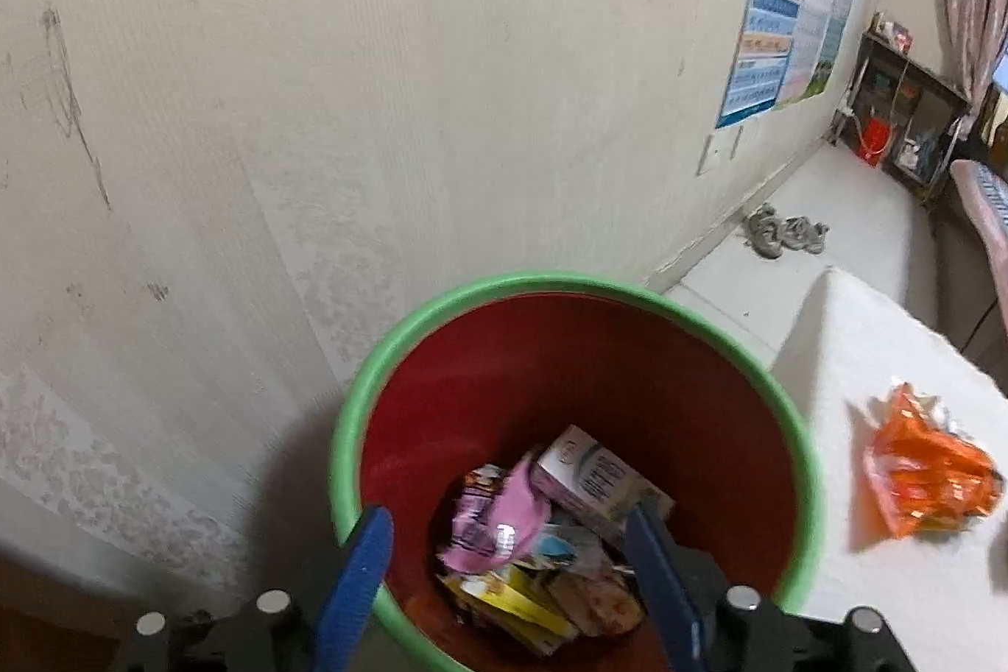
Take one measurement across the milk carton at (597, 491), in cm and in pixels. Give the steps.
True size: about 5.8 cm
Endpoints: (578, 518), (622, 460)
Size in pixels = sqrt((622 - 578)^2 + (518 - 460)^2) = 73 px
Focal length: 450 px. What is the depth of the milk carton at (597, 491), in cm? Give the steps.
Depth = focal length * true size / size in pixels = 450 * 5.8 / 73 = 35.8 cm
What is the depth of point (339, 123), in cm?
22.3
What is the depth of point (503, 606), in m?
0.31
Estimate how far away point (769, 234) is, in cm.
101.7
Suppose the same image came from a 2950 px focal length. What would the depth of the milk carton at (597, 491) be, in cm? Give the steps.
Depth = focal length * true size / size in pixels = 2950 * 5.8 / 73 = 234.4 cm
